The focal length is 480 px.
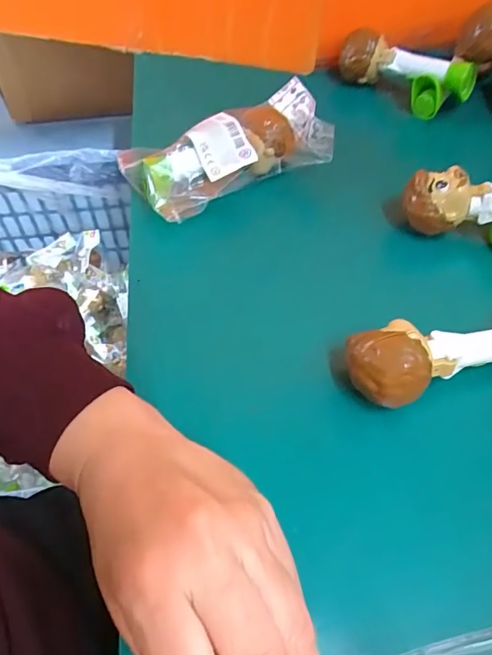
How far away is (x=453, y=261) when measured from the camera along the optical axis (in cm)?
37.2

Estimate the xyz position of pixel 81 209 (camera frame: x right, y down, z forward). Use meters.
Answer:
(-0.331, -0.239, 0.974)

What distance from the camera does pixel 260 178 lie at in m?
0.379

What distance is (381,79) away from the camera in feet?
1.533

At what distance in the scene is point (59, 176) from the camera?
2.914 feet

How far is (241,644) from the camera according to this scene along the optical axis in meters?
0.151

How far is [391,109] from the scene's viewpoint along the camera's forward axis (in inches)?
17.71

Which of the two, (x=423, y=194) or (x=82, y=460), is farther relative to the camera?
(x=423, y=194)

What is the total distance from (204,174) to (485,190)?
195 mm

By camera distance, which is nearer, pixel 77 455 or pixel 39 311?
pixel 77 455

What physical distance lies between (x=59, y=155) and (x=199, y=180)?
0.634 m

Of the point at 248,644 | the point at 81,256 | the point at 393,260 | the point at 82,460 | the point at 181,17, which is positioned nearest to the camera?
the point at 248,644

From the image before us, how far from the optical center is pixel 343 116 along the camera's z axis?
479mm

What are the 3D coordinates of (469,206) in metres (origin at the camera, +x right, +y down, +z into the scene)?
(0.155, -0.084, 0.333)

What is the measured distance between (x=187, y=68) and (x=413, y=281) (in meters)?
0.309

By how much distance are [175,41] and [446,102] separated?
296mm

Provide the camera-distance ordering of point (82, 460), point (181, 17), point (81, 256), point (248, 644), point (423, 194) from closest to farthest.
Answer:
point (248, 644), point (82, 460), point (423, 194), point (181, 17), point (81, 256)

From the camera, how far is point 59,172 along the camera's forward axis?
0.881 meters

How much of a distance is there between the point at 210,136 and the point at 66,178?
0.628 metres

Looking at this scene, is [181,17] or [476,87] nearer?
[476,87]

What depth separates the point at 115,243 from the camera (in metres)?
1.054

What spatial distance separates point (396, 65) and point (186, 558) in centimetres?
44.9

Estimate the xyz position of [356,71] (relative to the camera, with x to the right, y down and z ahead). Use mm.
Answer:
(103, -239, 450)
